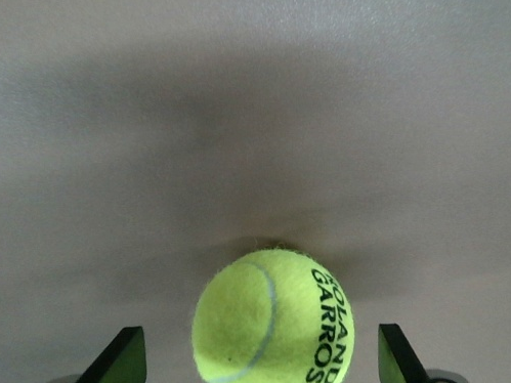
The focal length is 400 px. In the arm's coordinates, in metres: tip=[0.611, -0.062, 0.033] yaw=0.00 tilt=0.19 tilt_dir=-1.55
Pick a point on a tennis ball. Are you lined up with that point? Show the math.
Tennis ball: pixel (273, 336)
Going straight down, the gripper lands at: (262, 332)
Error right in the picture ≈ 0.005 m
Error up in the picture ≈ 0.013 m
Picture right, in the arm's axes = (cos(yaw), sin(yaw)) = (cos(0.00), sin(0.00)) = (1.000, 0.000)
Picture up, in the arm's axes = (-sin(yaw), cos(yaw)) = (0.000, 1.000)
Move = error right · picture right + error up · picture up = 0.005 · (1.000, 0.000) + 0.013 · (0.000, 1.000) = (0.005, 0.013) m
Goal = tip + move = (0.611, -0.062) + (0.005, 0.013) = (0.616, -0.049) m
Length of the move = √(0.005² + 0.013²) = 0.014 m
Lined up (within 0.02 m)? 0.014 < 0.02, so yes
